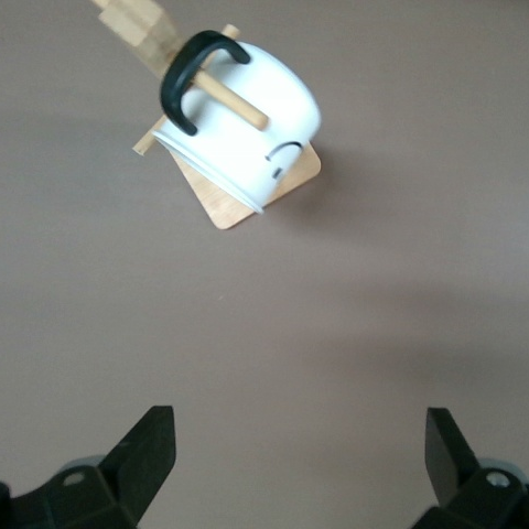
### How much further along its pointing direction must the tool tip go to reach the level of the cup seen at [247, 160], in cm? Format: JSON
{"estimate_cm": 12.8}

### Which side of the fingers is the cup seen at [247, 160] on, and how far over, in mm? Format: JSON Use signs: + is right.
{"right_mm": -43}

